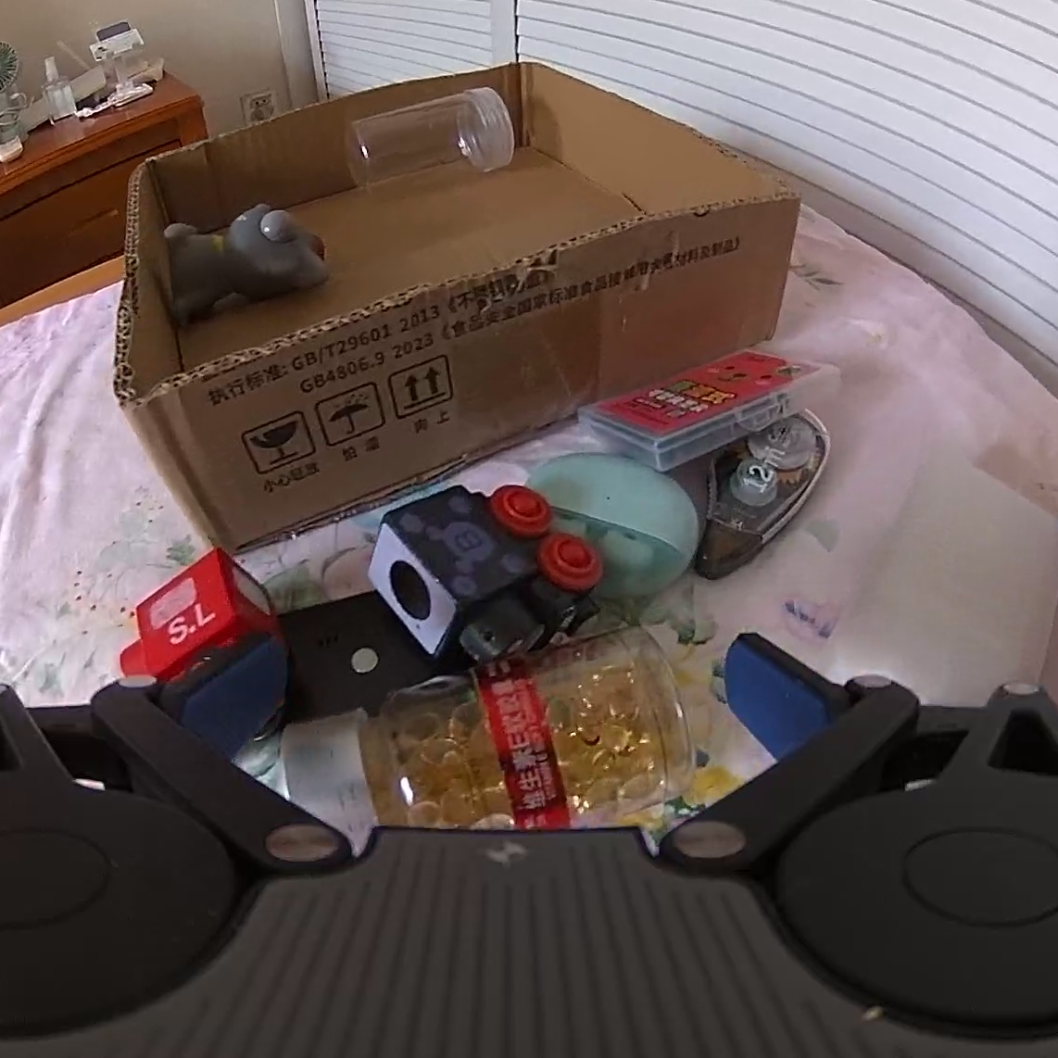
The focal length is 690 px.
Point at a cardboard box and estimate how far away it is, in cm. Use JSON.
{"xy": [477, 336], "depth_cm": 21.4}
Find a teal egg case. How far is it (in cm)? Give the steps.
Location: (625, 522)
Edges: (584, 453), (669, 586)
Size in the image = sqrt((669 - 584)**2 + (586 - 453)**2) = 158 px
True size ~ 5.2 cm
Distance from the camera = focal length * true size / size in the image = 690 * 5.2 / 158 = 22.7 cm
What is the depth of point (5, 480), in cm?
26.1
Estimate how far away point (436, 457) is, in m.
0.24
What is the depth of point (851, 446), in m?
0.25
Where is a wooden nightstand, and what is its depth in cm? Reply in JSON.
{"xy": [79, 170], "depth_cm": 84.2}
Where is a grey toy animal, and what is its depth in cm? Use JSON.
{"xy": [245, 258], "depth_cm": 27.6}
